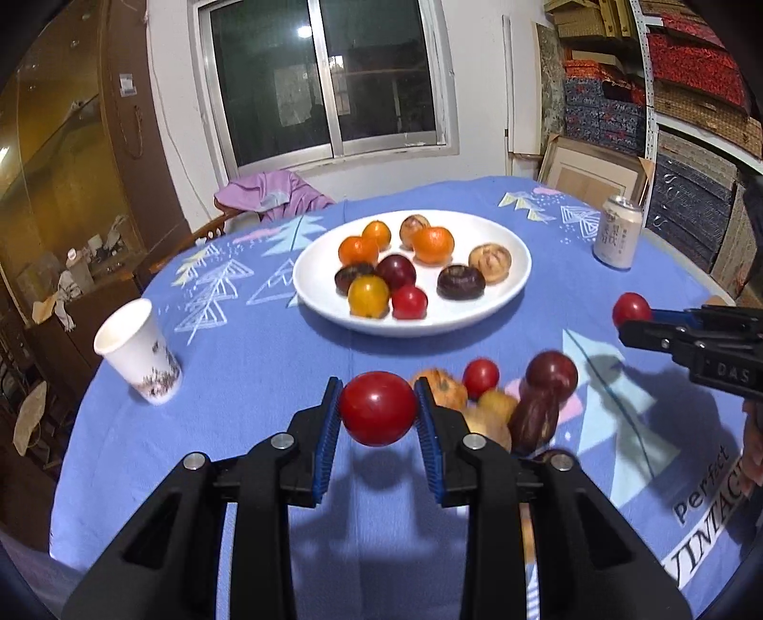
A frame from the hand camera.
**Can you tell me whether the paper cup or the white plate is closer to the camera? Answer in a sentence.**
For the paper cup versus the white plate, closer to the camera is the paper cup.

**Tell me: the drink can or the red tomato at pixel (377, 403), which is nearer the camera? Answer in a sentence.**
In the depth comparison of the drink can and the red tomato at pixel (377, 403), the closer one is the red tomato.

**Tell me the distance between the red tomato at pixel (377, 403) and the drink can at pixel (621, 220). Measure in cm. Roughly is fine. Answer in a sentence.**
The vector from the red tomato at pixel (377, 403) to the drink can at pixel (621, 220) has a length of 38 centimeters.

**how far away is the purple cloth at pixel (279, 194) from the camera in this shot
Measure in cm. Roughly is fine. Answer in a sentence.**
Seen from the camera, the purple cloth at pixel (279, 194) lies at a depth of 96 centimeters.

